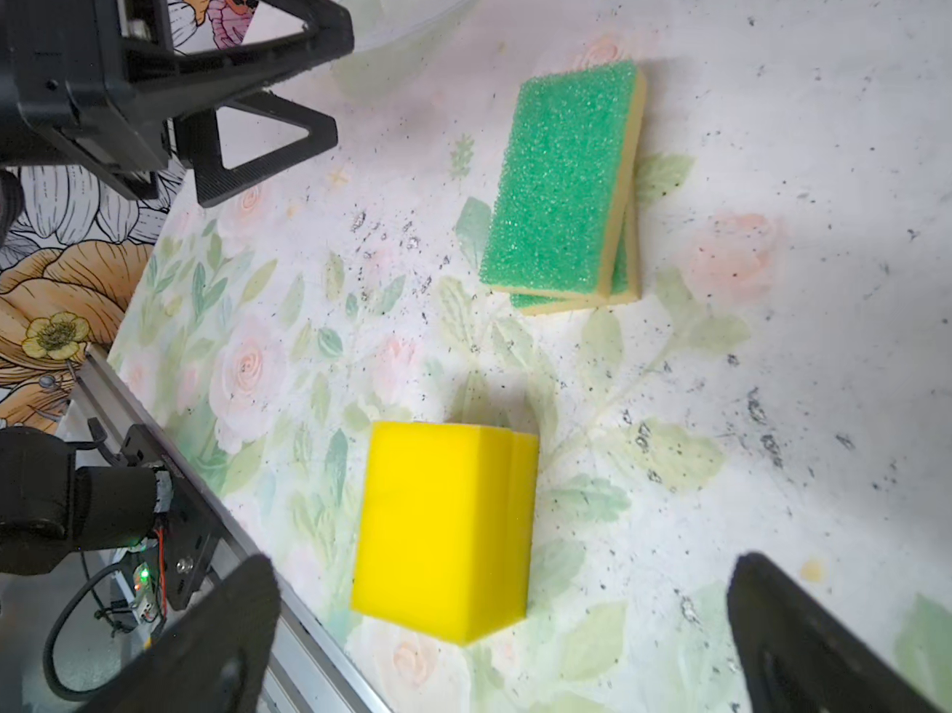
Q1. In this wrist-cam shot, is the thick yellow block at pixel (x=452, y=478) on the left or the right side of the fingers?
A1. The answer is left.

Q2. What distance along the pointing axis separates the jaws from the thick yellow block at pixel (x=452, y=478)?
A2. Roughly 10.5 cm ahead of the tips.

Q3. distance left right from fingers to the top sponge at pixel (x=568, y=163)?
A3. Roughly 3.7 cm to the right for the top sponge at pixel (x=568, y=163).

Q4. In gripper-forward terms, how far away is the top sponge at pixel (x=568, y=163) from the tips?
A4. 19.5 cm more.

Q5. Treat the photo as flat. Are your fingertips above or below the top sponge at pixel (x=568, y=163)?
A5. In the photo, the fingertips are below the top sponge at pixel (x=568, y=163).

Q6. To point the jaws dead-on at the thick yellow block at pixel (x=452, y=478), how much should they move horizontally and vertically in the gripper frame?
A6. To center the thick yellow block at pixel (x=452, y=478) on the tool axis, the gripper moves 2.2 cm to the left and 8.1 cm down.

